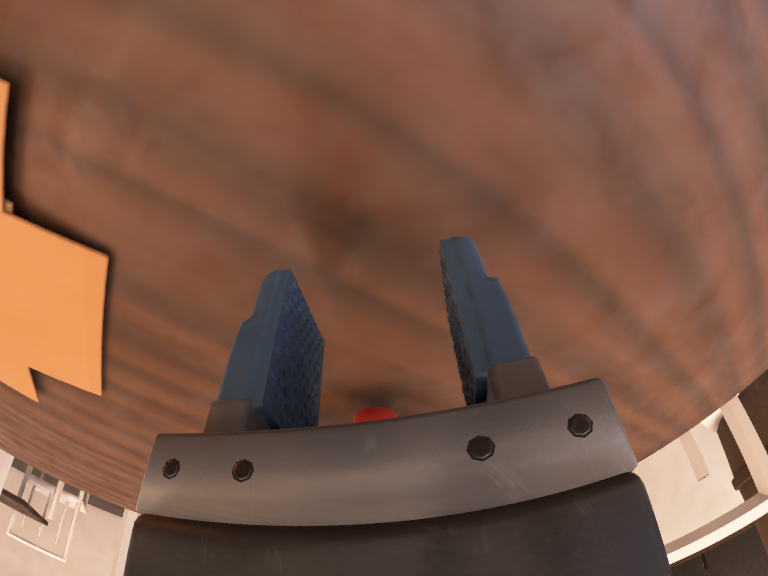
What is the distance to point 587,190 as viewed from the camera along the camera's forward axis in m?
0.14

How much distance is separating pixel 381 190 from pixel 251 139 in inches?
1.97

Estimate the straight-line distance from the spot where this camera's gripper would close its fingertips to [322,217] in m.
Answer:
0.04

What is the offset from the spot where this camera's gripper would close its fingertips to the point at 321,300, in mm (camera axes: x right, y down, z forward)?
(-25, 3, 38)

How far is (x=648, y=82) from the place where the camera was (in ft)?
0.34

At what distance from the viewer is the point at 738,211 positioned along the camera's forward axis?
5.55 inches

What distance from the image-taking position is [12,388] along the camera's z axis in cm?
22.7

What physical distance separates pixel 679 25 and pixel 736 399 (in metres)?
0.51

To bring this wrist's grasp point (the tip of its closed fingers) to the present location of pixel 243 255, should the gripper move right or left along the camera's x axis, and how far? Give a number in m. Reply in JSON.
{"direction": "left", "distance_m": 0.055}

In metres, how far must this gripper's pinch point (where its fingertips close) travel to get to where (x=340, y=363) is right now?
0.08

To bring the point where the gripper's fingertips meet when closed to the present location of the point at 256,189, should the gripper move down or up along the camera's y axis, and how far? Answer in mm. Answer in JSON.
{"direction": "up", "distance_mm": 39}

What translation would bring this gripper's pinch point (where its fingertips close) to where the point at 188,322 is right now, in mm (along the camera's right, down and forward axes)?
(-96, 14, 44)

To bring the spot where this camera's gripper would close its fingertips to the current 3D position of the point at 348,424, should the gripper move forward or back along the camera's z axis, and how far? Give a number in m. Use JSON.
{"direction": "back", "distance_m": 0.064}

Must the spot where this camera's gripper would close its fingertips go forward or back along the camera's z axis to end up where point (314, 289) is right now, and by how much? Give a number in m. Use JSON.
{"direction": "forward", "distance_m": 0.033}

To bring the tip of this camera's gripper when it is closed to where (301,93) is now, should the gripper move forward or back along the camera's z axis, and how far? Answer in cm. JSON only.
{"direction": "back", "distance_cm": 2.1}

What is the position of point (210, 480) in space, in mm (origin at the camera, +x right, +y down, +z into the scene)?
(-33, 37, 61)

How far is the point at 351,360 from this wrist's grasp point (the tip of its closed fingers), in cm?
7.6

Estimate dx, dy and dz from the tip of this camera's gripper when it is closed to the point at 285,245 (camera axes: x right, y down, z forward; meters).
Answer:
(-0.037, -0.020, 0.018)

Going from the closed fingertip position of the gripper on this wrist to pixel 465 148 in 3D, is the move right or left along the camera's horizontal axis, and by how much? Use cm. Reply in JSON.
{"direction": "right", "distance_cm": 3.1}

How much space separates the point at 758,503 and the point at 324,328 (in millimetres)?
551
